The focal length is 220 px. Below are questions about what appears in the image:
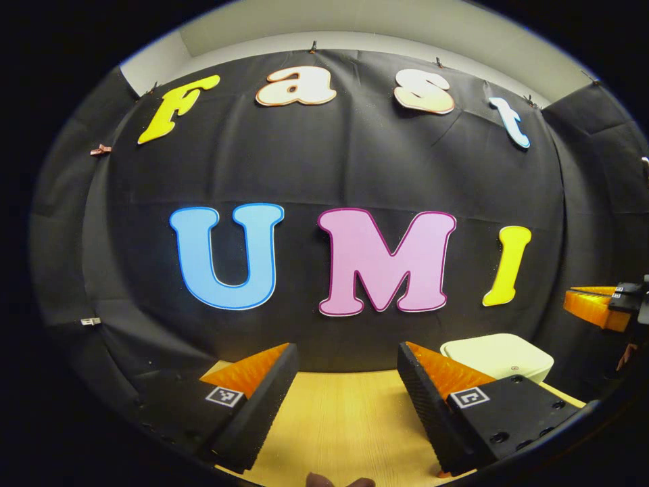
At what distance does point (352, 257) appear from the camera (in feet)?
1.62

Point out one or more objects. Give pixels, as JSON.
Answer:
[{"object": "garbage bin", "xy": [497, 356]}, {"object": "bare wooden desktop", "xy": [344, 419]}]

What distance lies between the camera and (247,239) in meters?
0.50

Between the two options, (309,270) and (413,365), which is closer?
(413,365)

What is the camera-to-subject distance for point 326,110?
46.0 cm

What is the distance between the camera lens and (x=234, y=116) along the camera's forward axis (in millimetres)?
461

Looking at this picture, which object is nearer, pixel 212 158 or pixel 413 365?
pixel 413 365

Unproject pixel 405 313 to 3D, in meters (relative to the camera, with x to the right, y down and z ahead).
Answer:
(0.214, 0.212, 0.519)

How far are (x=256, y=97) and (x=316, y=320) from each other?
0.71 metres

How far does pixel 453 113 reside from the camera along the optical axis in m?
0.46

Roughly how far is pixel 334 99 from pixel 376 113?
0.389 feet

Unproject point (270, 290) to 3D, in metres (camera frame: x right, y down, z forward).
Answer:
(-0.136, 0.130, 0.513)

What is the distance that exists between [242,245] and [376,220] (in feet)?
1.07

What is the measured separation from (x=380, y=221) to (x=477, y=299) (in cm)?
39.6

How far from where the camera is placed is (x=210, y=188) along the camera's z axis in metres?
0.48

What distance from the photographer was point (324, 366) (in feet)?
1.89

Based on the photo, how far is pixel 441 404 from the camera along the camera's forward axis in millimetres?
55
